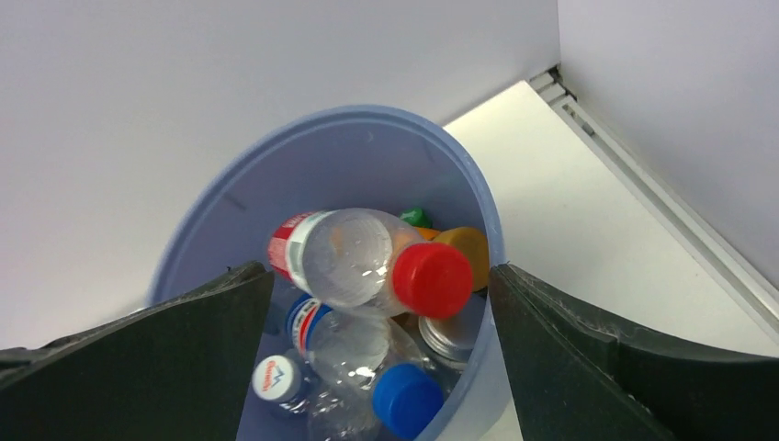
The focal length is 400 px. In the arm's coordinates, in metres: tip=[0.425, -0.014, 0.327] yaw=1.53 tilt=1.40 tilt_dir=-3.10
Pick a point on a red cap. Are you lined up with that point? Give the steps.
Red cap: pixel (431, 270)
Spot straight below the gripper: (403, 289)
Gap right in the picture ≈ 0.013 m
Gap up in the picture ≈ 0.006 m
Picture right, in the arm's axes = (cos(yaw), sin(yaw)) = (cos(1.53), sin(1.53)) = (0.041, 0.999)
Picture up, in the arm's axes = (-sin(yaw), cos(yaw)) = (-0.999, 0.041)
Move = gap right × picture right + gap up × picture up = 0.013 × (0.041, 0.999) + 0.006 × (-0.999, 0.041) = (-0.005, 0.013) m
Goal = tip + move = (0.425, -0.014) + (-0.005, 0.013) = (0.420, -0.001) m
Length of the move = √((-0.005)² + 0.013²) = 0.014 m
Lined up (within 0.02 m)? 0.014 < 0.02, so yes
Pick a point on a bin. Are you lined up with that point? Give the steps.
Bin: pixel (364, 155)
Spot straight below the gripper: (403, 289)
Gap right in the picture ≈ -0.053 m
Gap up in the picture ≈ 0.133 m
Picture right, in the arm's axes = (cos(yaw), sin(yaw)) = (cos(1.53), sin(1.53)) = (0.041, 0.999)
Picture up, in the arm's axes = (-sin(yaw), cos(yaw)) = (-0.999, 0.041)
Move = gap right × picture right + gap up × picture up = -0.053 × (0.041, 0.999) + 0.133 × (-0.999, 0.041) = (-0.135, -0.047) m
Goal = tip + move = (0.425, -0.014) + (-0.135, -0.047) = (0.290, -0.061) m
Length of the move = √((-0.135)² + (-0.047)²) = 0.143 m
Lined up (within 0.02 m)? 0.143 ≥ 0.02, so no
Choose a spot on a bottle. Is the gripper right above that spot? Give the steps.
Bottle: pixel (350, 253)
Spot straight below the gripper: (403, 289)
Gap right in the picture ≈ -0.054 m
Gap up in the picture ≈ 0.047 m
Picture right, in the arm's axes = (cos(yaw), sin(yaw)) = (cos(1.53), sin(1.53)) = (0.041, 0.999)
Picture up, in the arm's axes = (-sin(yaw), cos(yaw)) = (-0.999, 0.041)
Move = gap right × picture right + gap up × picture up = -0.054 × (0.041, 0.999) + 0.047 × (-0.999, 0.041) = (-0.049, -0.052) m
Goal = tip + move = (0.425, -0.014) + (-0.049, -0.052) = (0.376, -0.066) m
Length of the move = √((-0.049)² + (-0.052)²) = 0.071 m
Lined up (within 0.02 m)? 0.071 ≥ 0.02, so no
